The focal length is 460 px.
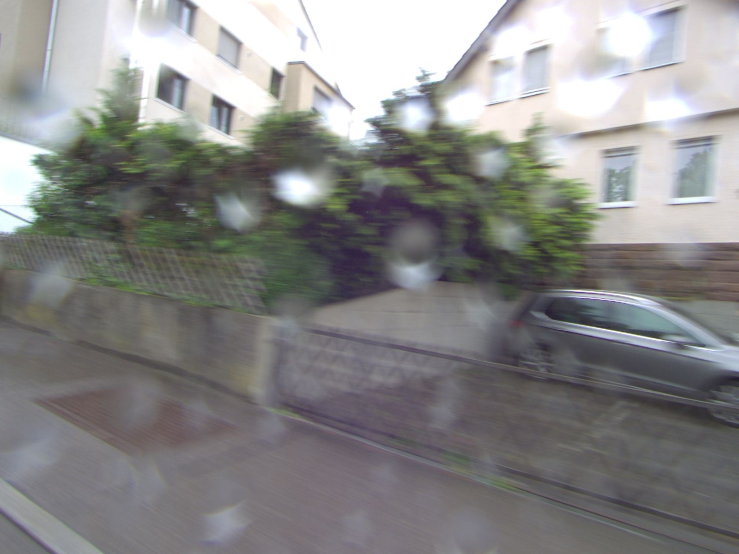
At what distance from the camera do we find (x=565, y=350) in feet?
24.4

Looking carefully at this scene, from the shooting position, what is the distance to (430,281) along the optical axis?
8258 mm

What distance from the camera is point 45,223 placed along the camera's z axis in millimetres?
8037

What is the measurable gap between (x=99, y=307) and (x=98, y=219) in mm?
1235

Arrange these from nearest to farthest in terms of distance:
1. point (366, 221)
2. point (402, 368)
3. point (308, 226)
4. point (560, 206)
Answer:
1. point (308, 226)
2. point (366, 221)
3. point (402, 368)
4. point (560, 206)

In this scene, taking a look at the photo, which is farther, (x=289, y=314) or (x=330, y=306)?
(x=330, y=306)

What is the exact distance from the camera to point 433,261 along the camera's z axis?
713cm

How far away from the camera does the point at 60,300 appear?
683cm

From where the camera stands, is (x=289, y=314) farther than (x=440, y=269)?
No

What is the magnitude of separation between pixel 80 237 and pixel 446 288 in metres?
5.71

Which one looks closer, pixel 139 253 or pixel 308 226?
pixel 308 226

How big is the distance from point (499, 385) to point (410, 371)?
1571 mm

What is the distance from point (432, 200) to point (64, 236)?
5.71 meters

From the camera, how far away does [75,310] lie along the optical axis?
6.59m

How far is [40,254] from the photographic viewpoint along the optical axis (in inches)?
291

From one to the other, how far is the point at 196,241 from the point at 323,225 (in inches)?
86.0

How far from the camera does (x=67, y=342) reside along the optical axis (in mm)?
6625

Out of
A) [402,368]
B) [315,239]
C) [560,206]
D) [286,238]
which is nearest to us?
[286,238]

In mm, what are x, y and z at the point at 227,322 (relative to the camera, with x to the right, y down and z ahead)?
(-1554, 477, 4992)

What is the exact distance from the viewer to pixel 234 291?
507 cm

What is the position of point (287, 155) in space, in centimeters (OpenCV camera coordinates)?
(-82, -118, 463)

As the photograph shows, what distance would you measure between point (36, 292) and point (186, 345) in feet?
12.2

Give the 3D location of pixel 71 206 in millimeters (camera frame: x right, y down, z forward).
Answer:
(-4444, -1017, 6837)
